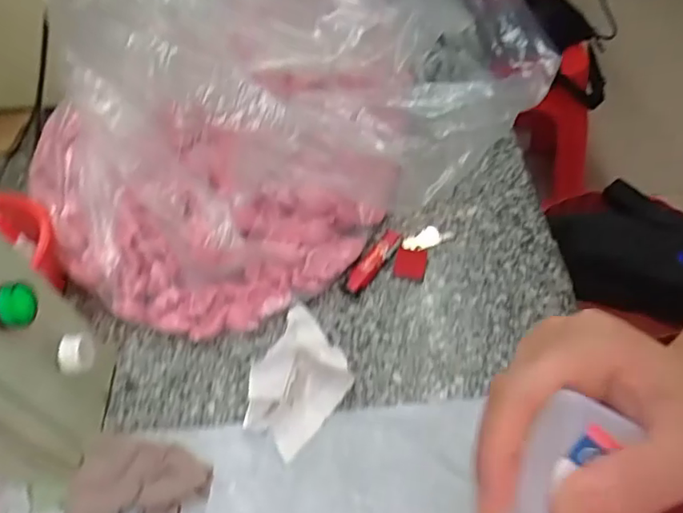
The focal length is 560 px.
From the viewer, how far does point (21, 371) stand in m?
0.366

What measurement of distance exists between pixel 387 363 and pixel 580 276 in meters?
0.345

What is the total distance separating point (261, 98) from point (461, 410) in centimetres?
26.9

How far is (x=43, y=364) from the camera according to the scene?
39.4cm

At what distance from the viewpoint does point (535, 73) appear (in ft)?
1.937

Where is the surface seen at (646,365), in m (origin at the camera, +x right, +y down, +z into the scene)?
(0.105, 0.037, 0.187)

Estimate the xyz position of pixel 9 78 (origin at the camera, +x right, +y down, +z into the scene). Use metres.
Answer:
(-0.414, -0.223, 0.728)

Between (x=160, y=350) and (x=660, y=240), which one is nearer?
(x=160, y=350)

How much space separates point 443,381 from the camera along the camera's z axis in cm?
42.8

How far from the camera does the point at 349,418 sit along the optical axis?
41.5cm

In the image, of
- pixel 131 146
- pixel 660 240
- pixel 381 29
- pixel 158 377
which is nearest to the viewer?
pixel 131 146

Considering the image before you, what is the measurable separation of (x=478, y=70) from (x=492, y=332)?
14.89 inches

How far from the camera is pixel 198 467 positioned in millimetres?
398

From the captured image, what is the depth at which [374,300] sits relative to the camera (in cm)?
49.0

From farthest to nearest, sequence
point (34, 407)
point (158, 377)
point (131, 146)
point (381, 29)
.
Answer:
1. point (381, 29)
2. point (158, 377)
3. point (131, 146)
4. point (34, 407)

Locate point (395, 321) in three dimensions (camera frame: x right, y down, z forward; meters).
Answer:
(0.046, 0.055, 0.471)

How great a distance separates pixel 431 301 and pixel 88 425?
28.4cm

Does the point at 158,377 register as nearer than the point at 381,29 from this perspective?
Yes

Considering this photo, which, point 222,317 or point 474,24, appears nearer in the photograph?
point 222,317

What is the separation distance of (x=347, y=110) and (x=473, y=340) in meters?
0.239

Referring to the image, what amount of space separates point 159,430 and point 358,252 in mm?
218

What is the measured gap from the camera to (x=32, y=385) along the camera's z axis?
376 millimetres

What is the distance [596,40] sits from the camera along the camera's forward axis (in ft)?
3.608
